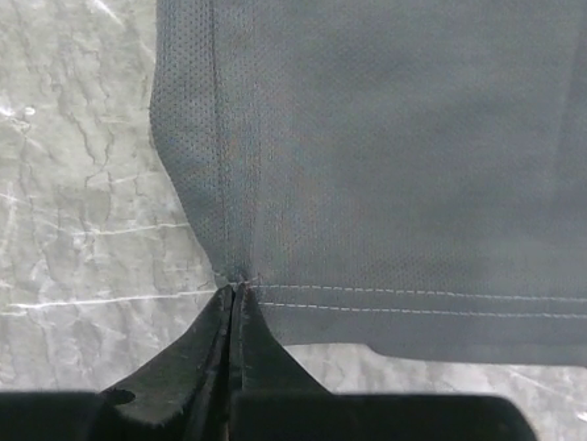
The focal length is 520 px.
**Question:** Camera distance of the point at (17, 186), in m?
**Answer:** 0.147 metres

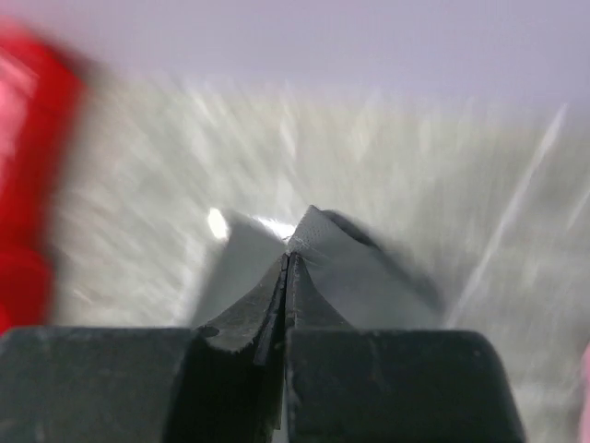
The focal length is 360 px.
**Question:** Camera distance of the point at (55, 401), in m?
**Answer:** 0.030 metres

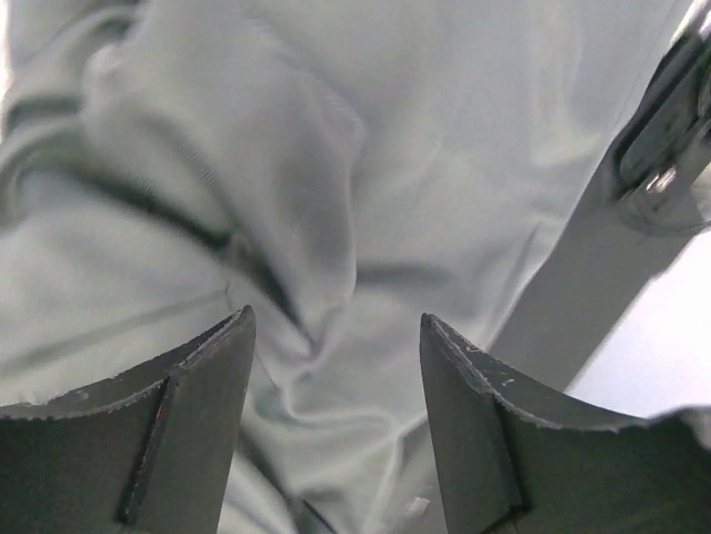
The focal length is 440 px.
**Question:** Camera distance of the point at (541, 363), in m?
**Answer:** 0.311 metres

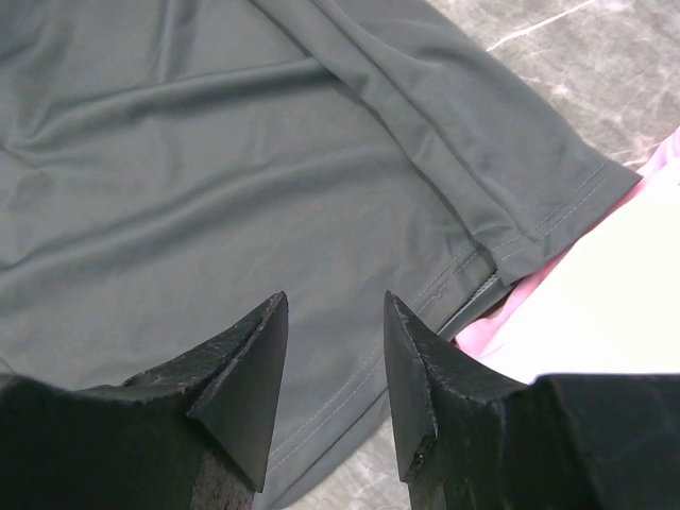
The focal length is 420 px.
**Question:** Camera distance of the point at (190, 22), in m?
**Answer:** 0.266 metres

